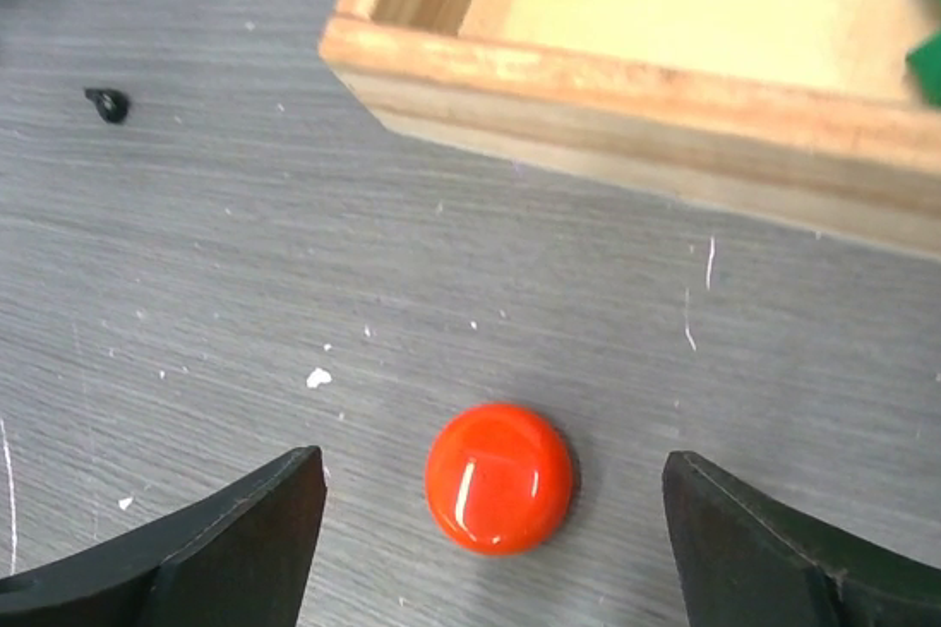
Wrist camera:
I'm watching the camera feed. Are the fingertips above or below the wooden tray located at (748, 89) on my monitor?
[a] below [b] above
[a] below
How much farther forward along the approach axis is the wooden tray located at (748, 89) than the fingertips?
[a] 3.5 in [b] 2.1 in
[a] 3.5 in
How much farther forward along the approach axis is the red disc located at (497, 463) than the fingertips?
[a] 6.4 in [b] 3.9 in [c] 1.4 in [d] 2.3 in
[c] 1.4 in
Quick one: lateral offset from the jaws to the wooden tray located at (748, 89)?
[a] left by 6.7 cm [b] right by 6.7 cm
[b] right by 6.7 cm
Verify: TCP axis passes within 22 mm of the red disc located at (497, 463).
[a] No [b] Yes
[a] No
